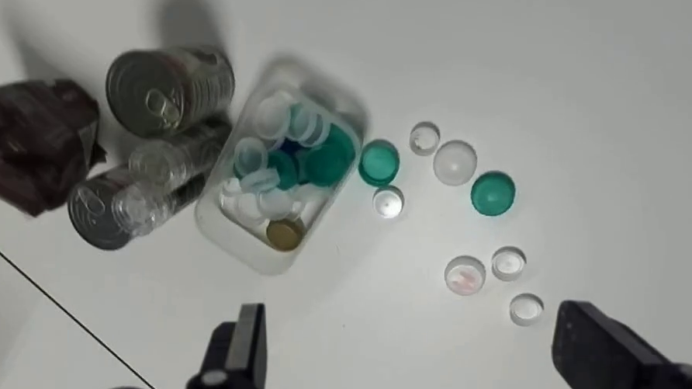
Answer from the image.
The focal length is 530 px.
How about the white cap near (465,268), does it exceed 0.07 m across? No
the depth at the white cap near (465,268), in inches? 21.3 in
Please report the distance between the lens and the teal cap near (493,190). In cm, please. 49.6 cm
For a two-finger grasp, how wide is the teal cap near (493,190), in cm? 3.9 cm
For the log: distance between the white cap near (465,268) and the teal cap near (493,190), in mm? 86 mm
